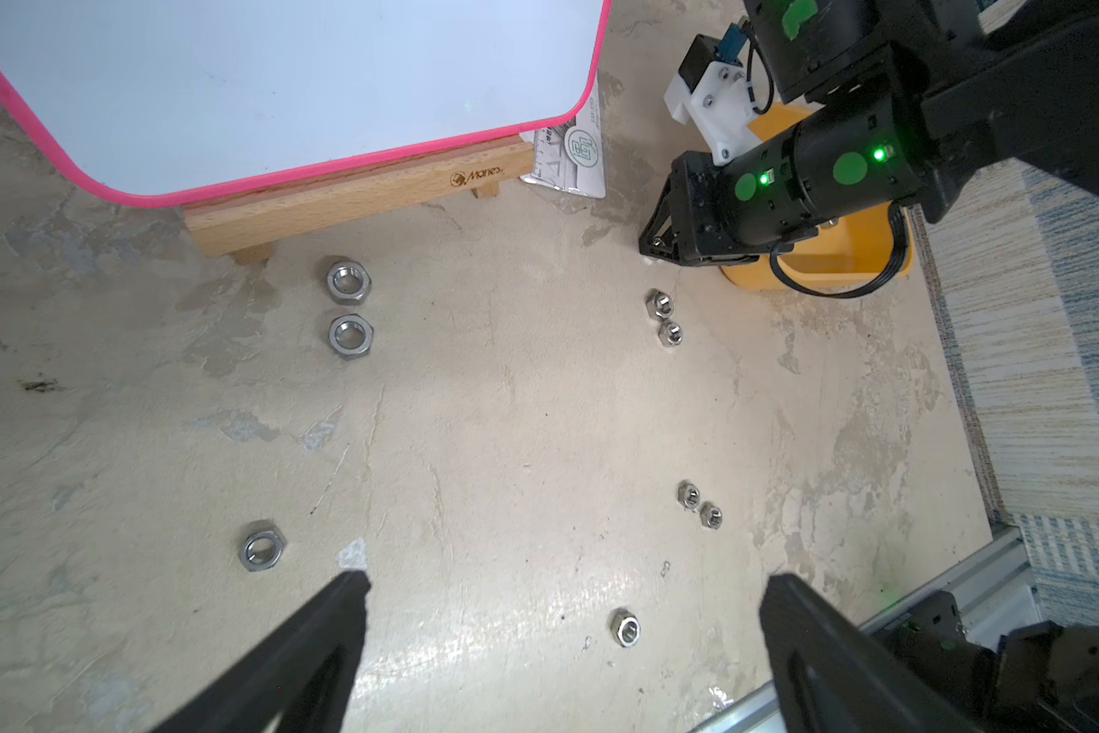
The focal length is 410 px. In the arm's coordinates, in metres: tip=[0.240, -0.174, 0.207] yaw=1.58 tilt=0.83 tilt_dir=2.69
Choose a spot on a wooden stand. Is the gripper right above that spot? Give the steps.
Wooden stand: at (359, 191)
Spot straight below the gripper: (444, 518)
Error right in the picture ≈ -0.065 m
Error up in the picture ≈ 0.161 m
Picture right, in the arm's axes = (cos(yaw), sin(yaw)) = (cos(1.58), sin(1.58)) = (-0.009, 1.000)
Picture up, in the arm's axes = (-sin(yaw), cos(yaw)) = (-1.000, -0.009)
Move = error right × picture right + error up × picture up = -0.065 × (-0.009, 1.000) + 0.161 × (-1.000, -0.009) = (-0.160, -0.066) m
Target = tip + move = (0.240, -0.174) + (-0.160, -0.066) = (0.080, -0.240) m
Length of the move = √((-0.160)² + (-0.066)²) = 0.173 m
Lined up (within 0.02 m)? 0.173 ≥ 0.02, so no
